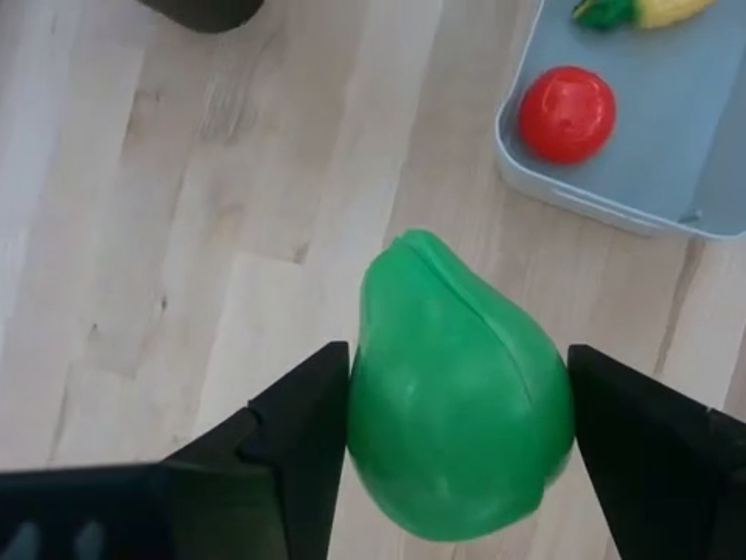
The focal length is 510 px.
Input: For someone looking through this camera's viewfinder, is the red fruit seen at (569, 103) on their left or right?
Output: right
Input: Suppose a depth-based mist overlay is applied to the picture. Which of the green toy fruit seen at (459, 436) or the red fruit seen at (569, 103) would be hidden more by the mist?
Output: the red fruit
